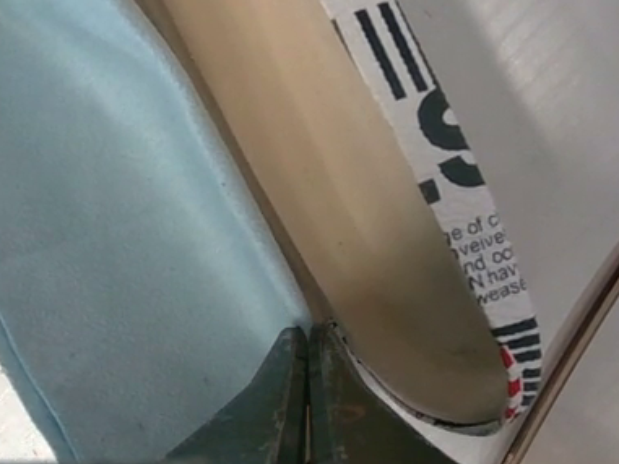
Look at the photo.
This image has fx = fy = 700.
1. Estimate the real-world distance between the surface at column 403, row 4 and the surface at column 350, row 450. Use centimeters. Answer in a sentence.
In the real scene, the surface at column 403, row 4 and the surface at column 350, row 450 are separated by 9.7 cm, point to point.
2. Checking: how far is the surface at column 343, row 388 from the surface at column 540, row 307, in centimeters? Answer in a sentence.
A string stretched from the surface at column 343, row 388 to the surface at column 540, row 307 would measure 6.2 cm.
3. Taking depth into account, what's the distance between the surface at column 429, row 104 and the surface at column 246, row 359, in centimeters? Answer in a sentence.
The distance of the surface at column 429, row 104 from the surface at column 246, row 359 is about 7.3 cm.
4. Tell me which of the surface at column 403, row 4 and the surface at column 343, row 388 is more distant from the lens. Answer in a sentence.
Of the pair the surface at column 403, row 4 and the surface at column 343, row 388, the one farther out is the surface at column 403, row 4.
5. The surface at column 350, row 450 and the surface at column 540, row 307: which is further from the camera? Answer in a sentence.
Of the surface at column 350, row 450 and the surface at column 540, row 307, the camera is farther from the surface at column 540, row 307.
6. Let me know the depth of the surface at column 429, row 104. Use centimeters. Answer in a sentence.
The camera is separated from the surface at column 429, row 104 by 9.9 cm.
